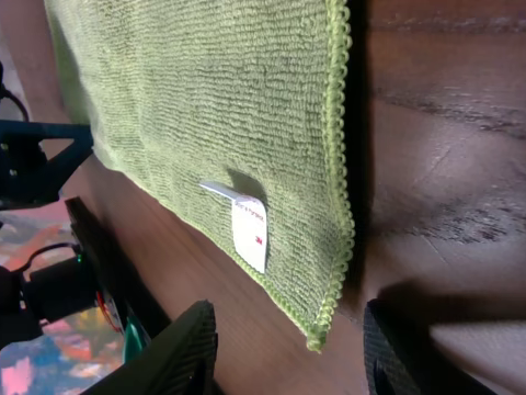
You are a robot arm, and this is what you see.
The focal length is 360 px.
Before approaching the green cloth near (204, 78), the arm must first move 3 cm left and 6 cm up.
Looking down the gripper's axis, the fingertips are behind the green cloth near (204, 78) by 5 cm.
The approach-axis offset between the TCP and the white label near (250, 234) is 3 cm.
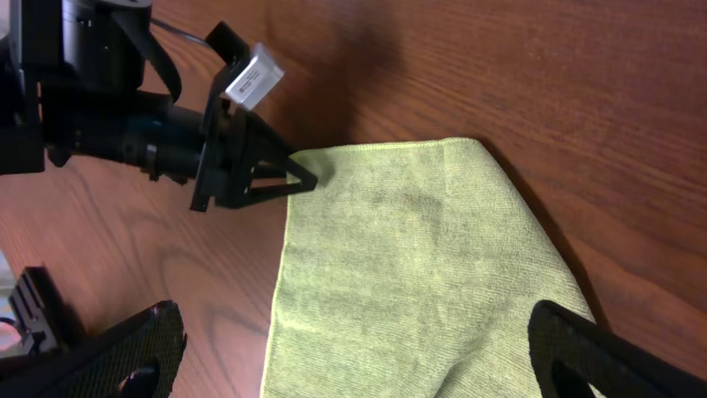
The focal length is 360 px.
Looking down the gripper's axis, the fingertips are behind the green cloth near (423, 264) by 17 cm.
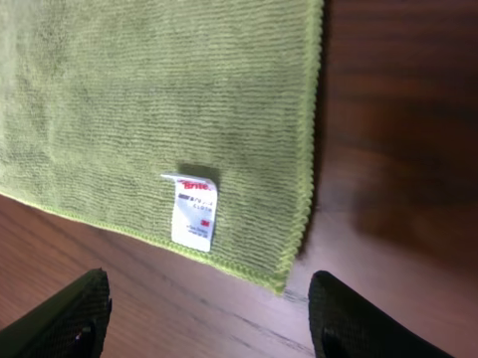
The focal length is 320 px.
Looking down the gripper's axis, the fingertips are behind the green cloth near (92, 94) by 9 cm.
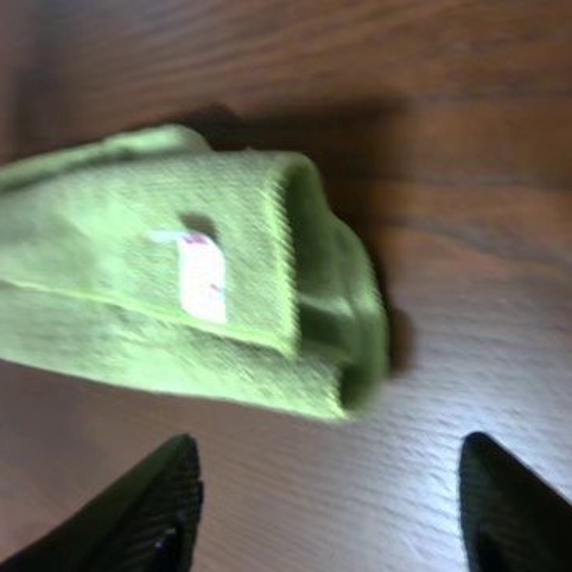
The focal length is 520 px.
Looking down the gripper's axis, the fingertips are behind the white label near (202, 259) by 9 cm.
